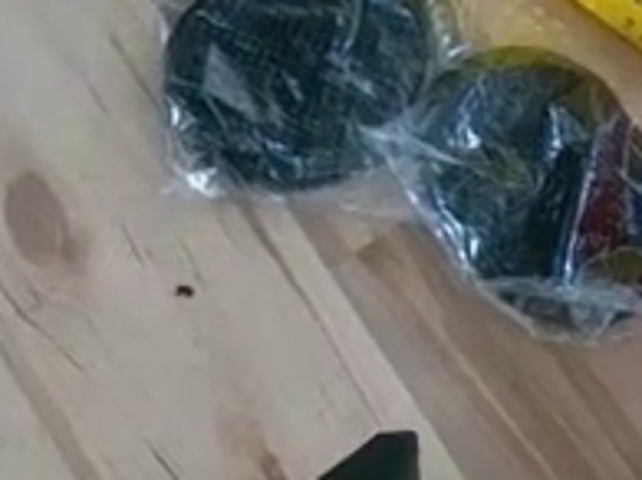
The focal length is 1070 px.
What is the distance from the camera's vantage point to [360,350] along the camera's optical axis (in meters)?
0.33

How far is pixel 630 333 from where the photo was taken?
0.33m

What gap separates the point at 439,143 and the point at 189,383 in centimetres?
10.4

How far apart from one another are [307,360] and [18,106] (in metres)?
0.12

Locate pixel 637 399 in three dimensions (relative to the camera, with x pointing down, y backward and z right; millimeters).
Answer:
(50, -324, 99)

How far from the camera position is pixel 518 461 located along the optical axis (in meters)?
0.32

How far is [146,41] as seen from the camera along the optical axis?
0.36 meters

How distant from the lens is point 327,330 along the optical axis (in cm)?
33.0

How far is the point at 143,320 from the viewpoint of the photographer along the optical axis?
331 mm

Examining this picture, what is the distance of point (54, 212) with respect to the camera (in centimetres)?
34.0

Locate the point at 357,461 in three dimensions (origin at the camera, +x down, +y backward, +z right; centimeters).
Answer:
(2.0, -9.6, 0.4)

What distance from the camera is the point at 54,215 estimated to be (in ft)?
1.12

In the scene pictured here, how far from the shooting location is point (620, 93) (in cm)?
35.1

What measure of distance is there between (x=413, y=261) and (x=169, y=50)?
0.328 ft

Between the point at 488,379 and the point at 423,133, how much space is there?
0.260 ft

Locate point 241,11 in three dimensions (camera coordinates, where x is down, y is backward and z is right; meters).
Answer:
(-0.072, -0.347, -0.023)
